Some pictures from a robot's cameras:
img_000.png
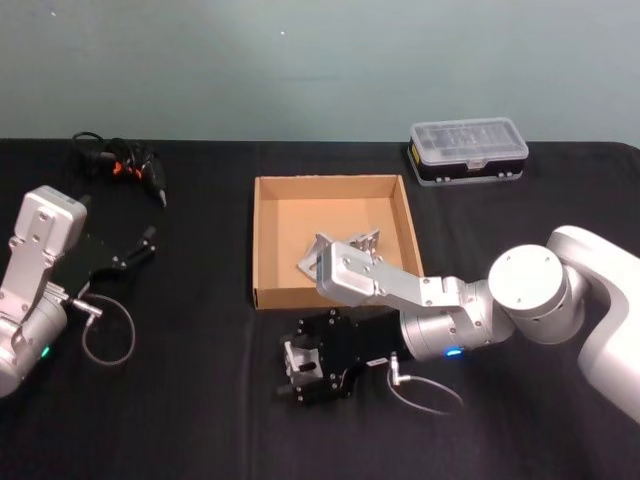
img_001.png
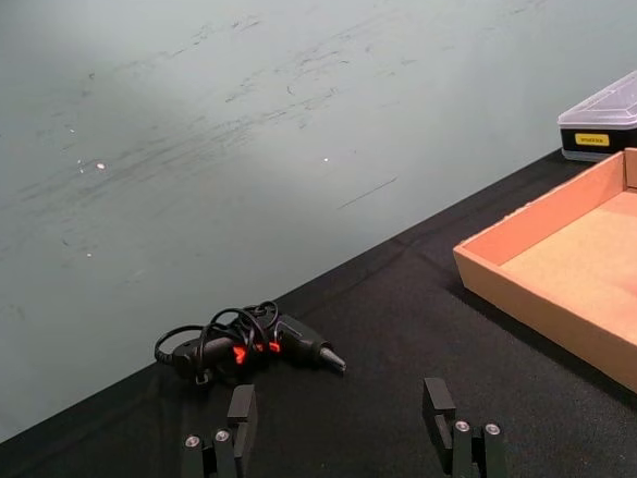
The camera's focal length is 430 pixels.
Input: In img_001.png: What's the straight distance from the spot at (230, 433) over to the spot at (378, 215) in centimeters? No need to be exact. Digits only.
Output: 66
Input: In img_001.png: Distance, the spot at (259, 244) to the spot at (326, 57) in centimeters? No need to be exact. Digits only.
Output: 32
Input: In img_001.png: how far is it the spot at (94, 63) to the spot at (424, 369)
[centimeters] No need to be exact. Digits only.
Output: 58
